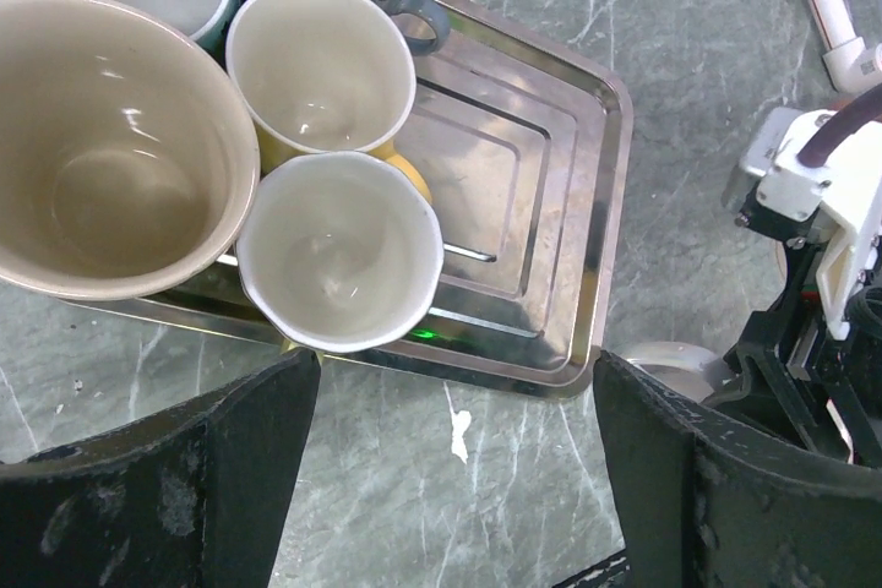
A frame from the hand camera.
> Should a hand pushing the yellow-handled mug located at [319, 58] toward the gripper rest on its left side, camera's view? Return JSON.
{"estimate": "yes"}
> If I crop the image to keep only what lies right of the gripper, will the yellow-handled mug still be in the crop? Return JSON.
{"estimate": "no"}
